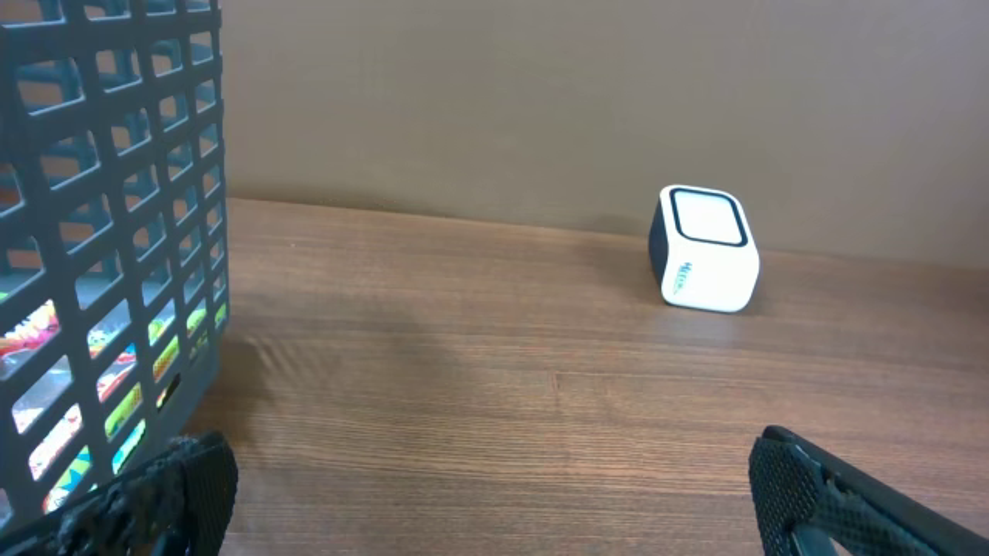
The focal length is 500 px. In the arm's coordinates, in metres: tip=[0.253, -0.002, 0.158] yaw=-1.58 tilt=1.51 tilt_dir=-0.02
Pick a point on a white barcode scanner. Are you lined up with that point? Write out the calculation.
White barcode scanner: pixel (702, 246)
Going straight down, the gripper lands: below the image
Gap right in the image ≈ 0.214 m
Gap up in the image ≈ 0.368 m
Image right, in the arm's axes = (cos(yaw), sin(yaw)) = (cos(-1.58), sin(-1.58)) = (-0.009, -1.000)
Image up, in the arm's axes = (-sin(yaw), cos(yaw)) = (1.000, -0.009)
Move = gap right × image right + gap up × image up = 0.214 × (-0.009, -1.000) + 0.368 × (1.000, -0.009) = (0.366, -0.217) m
New position = tip + move = (0.253, -0.002) + (0.366, -0.217) = (0.619, -0.219) m
Distance to move = √(0.366² + (-0.217)²) = 0.425 m
Lined up (within 0.02 m)? 0.425 ≥ 0.02, so no
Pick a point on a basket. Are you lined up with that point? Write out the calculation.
Basket: pixel (115, 300)
Going straight down, the gripper lands: below the image
Gap right in the image ≈ -0.137 m
Gap up in the image ≈ 0.091 m
Image right, in the arm's axes = (cos(yaw), sin(yaw)) = (cos(-1.58), sin(-1.58)) = (-0.009, -1.000)
Image up, in the arm's axes = (-sin(yaw), cos(yaw)) = (1.000, -0.009)
Move = gap right × image right + gap up × image up = -0.137 × (-0.009, -1.000) + 0.091 × (1.000, -0.009) = (0.092, 0.136) m
New position = tip + move = (0.253, -0.002) + (0.092, 0.136) = (0.345, 0.134) m
Distance to move = √(0.092² + 0.136²) = 0.164 m
Lined up (within 0.02 m)? 0.164 ≥ 0.02, so no
